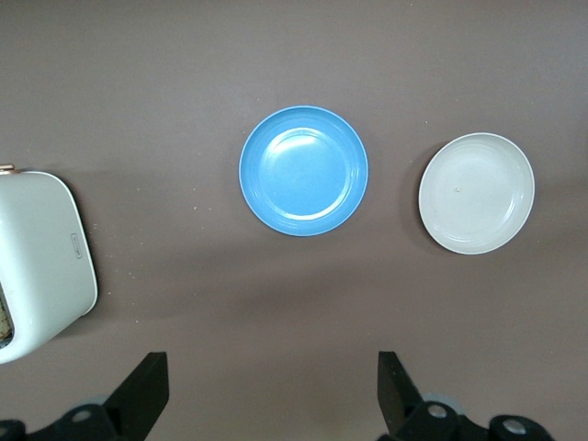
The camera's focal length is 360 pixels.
Width across the blue plate, please. Roughly is fine.
=> Around 0.20 m
